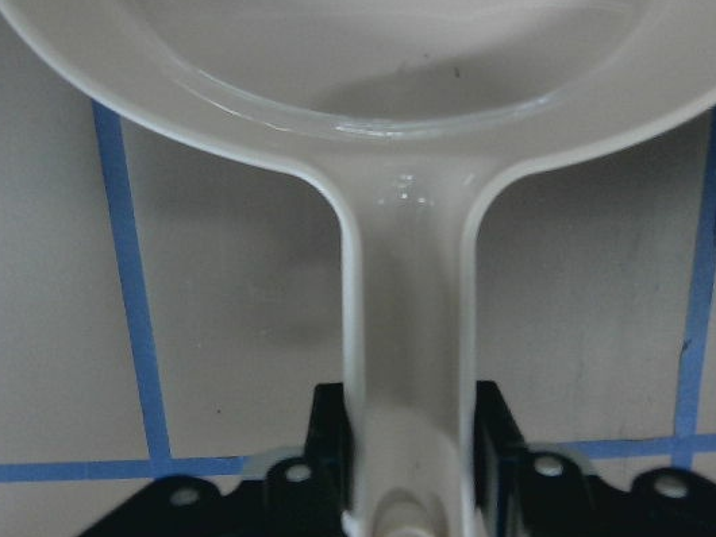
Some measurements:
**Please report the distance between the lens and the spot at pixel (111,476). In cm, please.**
29.1 centimetres

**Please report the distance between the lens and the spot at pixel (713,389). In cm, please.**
28.1 centimetres

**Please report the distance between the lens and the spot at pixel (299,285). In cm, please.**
26.4 centimetres

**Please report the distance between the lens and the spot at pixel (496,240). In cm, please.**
25.8 centimetres

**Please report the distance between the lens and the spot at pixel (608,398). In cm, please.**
28.1 centimetres

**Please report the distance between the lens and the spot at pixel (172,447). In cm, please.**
28.7 centimetres

